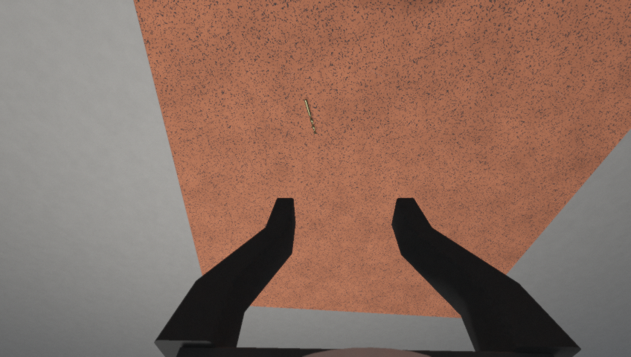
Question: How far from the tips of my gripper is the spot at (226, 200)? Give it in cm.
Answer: About 42.9cm.

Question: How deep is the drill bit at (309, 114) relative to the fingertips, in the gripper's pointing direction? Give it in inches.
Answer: About 11.6in.

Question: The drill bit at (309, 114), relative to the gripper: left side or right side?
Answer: Left.

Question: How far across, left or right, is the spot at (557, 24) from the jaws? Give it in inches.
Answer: 11.6in to the right.

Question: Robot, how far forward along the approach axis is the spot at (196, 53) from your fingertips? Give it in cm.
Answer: About 29.6cm.

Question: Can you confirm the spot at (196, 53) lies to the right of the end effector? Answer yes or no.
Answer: No.

